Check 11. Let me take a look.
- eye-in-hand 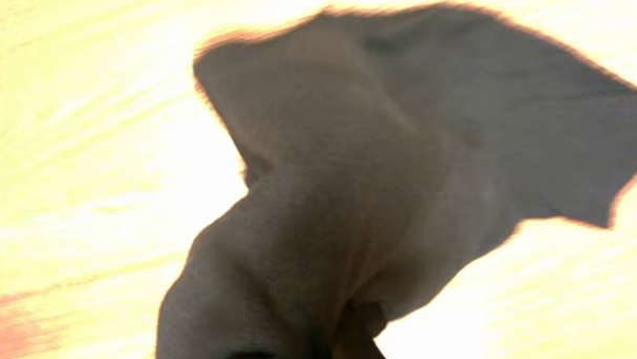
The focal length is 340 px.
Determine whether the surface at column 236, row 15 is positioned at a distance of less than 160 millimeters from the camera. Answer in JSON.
{"estimate": false}
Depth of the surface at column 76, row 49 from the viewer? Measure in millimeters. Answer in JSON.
{"estimate_mm": 385}
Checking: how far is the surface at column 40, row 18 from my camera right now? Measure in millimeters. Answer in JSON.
{"estimate_mm": 394}
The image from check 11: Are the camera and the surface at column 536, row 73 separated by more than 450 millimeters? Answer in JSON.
{"estimate": false}
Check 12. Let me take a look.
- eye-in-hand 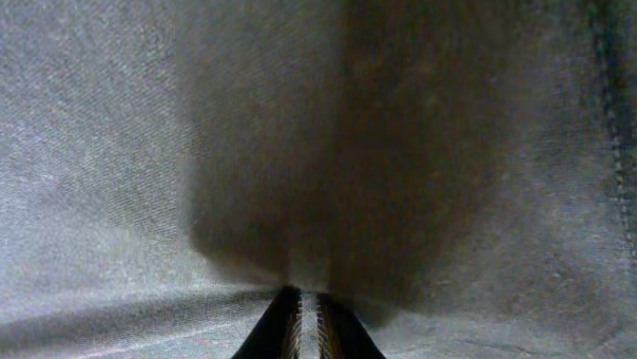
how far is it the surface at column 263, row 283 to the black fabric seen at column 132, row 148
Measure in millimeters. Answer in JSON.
{"estimate_mm": 50}
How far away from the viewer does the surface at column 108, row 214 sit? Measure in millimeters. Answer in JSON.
{"estimate_mm": 91}
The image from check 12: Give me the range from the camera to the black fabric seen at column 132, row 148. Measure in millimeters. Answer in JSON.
{"estimate_mm": 75}
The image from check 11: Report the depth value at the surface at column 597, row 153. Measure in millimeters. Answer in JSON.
{"estimate_mm": 311}
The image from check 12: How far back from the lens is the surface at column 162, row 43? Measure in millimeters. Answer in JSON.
{"estimate_mm": 60}
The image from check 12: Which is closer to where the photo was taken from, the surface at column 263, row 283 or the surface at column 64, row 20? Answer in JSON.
{"estimate": "surface at column 64, row 20"}
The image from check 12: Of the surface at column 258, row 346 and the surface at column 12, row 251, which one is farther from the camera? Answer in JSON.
{"estimate": "surface at column 12, row 251"}
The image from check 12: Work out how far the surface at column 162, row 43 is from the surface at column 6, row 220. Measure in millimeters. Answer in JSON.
{"estimate_mm": 85}
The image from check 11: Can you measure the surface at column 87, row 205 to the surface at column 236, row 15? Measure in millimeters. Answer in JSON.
{"estimate_mm": 264}
